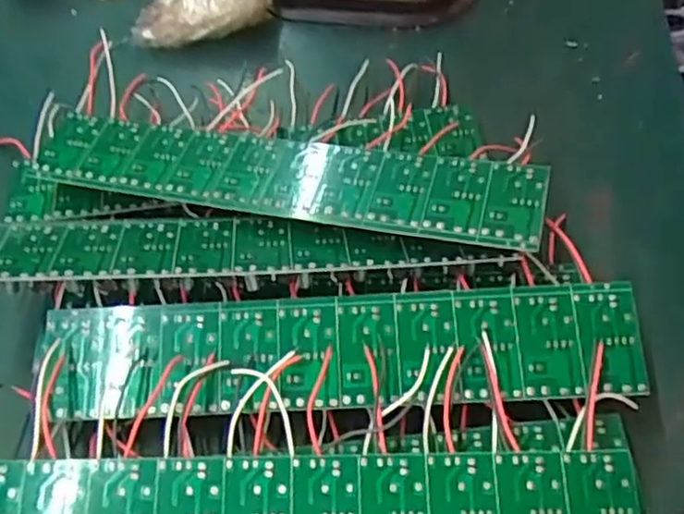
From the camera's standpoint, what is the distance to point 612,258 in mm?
272

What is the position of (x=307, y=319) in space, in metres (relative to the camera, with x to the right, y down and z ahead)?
(-0.012, 0.021, 0.235)

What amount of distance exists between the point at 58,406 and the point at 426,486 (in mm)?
124

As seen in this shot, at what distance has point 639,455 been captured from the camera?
0.234 m

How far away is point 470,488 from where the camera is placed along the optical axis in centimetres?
20.1

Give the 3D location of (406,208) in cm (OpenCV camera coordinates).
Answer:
(2.3, -1.7, 24.4)

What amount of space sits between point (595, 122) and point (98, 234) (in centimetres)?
22.2

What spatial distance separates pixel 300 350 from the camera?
231 mm

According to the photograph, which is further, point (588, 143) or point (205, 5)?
point (205, 5)

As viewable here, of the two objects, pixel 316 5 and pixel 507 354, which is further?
pixel 316 5

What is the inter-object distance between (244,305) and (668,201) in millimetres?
181

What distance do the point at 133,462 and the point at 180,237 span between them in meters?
0.081

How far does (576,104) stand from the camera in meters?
0.322

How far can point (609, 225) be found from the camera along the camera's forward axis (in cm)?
28.0

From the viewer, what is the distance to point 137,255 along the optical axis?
0.776ft

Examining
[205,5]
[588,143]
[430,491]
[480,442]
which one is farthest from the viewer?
[205,5]

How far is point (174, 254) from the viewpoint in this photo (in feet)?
0.782

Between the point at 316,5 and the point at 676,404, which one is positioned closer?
the point at 676,404

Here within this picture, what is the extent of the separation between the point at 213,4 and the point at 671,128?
0.739 feet

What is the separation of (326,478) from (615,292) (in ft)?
0.379

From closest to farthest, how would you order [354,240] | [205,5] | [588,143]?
[354,240]
[588,143]
[205,5]

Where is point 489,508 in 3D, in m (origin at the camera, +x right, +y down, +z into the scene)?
(0.043, 0.073, 0.199)

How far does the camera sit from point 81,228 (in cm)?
25.1
